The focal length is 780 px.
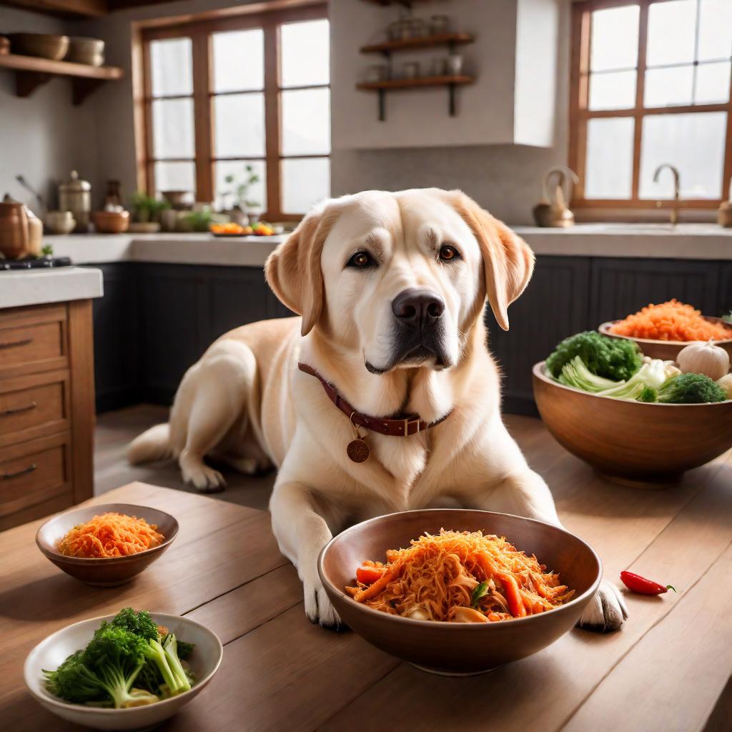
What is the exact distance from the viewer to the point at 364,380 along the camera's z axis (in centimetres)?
142

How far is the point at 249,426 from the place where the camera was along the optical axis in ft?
8.30

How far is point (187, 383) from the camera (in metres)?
2.54

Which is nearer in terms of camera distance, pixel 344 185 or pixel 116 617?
pixel 116 617

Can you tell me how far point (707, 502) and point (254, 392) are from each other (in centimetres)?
137

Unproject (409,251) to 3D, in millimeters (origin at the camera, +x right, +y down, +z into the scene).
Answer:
(77, -203, 1383)

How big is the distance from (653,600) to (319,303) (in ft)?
2.50

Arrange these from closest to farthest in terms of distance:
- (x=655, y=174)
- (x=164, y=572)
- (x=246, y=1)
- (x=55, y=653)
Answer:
(x=55, y=653) → (x=164, y=572) → (x=655, y=174) → (x=246, y=1)

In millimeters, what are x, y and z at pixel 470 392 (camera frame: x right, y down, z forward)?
(199, 50, 1478)

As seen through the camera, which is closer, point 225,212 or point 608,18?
point 608,18

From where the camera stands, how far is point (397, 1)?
4.62m

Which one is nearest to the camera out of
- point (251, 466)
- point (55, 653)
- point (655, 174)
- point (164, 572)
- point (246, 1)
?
point (55, 653)

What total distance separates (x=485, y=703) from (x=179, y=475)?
2.20 meters

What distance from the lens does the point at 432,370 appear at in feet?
4.58

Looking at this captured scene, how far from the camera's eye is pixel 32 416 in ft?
8.66

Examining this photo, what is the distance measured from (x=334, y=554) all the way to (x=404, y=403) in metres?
0.47

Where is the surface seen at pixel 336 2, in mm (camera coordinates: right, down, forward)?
(-187, -2287, 4898)

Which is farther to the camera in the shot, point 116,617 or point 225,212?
point 225,212

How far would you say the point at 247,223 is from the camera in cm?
540

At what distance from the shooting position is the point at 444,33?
14.5 ft

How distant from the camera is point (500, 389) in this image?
1619mm

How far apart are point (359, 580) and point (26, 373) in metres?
1.96

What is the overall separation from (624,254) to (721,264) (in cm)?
44
